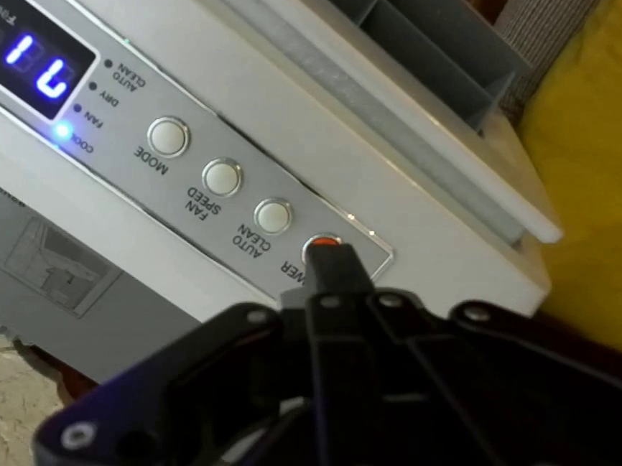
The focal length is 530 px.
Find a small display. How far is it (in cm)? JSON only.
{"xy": [32, 57], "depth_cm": 18.7}
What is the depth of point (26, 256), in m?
0.25
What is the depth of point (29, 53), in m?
0.19
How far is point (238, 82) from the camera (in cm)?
19.3
